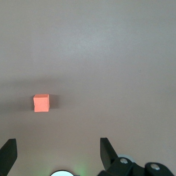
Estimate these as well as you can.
Robot self-check: advance 40 inches in gripper direction; still short of the orange block located at (41, 103)?
Nope.
Which direction and how far sideways to align the fingertips with the orange block located at (41, 103)? In inches, please.
3.7 inches left.
